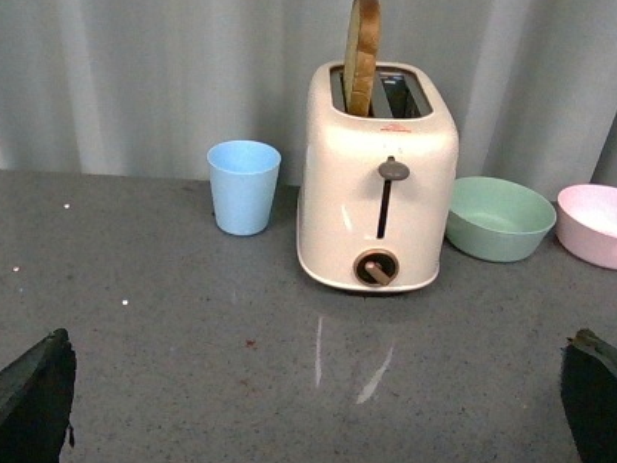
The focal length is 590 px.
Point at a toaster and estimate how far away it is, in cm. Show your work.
Pixel: (379, 170)
Edge pixels: (304, 170), (451, 184)
Size in the image = sqrt((451 - 304)^2 + (184 - 170)^2) = 148 px
Physical size ≈ 12.7 cm
Distance from the camera = focal length * physical size / size in the image = 590 * 12.7 / 148 = 50.6 cm
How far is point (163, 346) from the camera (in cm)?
49.6
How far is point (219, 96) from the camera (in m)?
0.681
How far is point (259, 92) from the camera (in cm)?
70.8
